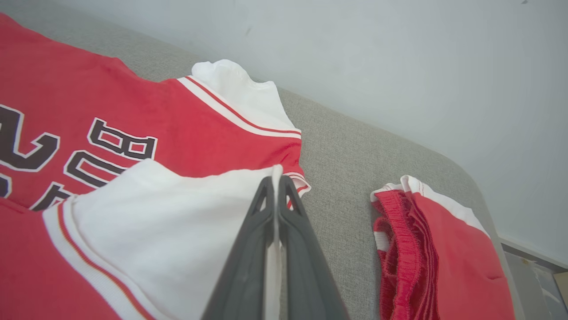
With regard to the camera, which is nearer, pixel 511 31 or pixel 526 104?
pixel 511 31

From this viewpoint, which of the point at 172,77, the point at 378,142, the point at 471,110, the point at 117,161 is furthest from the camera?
the point at 471,110

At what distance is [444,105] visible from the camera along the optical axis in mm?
403

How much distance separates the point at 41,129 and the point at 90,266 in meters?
0.135

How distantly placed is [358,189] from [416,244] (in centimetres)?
8.2

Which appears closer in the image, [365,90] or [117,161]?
[117,161]

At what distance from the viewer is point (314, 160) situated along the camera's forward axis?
0.796 feet

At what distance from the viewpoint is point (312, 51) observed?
0.392 metres

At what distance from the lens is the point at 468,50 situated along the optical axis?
13.10 inches

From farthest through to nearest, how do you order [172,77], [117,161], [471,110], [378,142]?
[471,110] > [378,142] > [172,77] > [117,161]

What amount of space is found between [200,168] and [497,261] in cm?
30.6

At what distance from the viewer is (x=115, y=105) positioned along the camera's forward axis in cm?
20.7

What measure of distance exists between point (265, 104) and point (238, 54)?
0.218 metres

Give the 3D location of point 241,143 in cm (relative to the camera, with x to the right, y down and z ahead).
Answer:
(-4.3, -3.3, 22.0)

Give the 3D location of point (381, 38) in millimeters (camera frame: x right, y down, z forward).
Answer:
(160, -227, 351)

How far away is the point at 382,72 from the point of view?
389 millimetres

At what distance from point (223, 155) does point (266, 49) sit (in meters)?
0.297

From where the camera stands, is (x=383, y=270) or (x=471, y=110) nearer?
(x=383, y=270)

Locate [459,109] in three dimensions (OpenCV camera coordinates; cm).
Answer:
(33.1, -12.7, 40.1)

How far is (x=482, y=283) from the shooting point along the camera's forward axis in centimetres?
19.1

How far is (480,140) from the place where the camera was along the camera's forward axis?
1.421ft

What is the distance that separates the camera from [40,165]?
0.520ft

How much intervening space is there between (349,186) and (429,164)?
0.172 metres
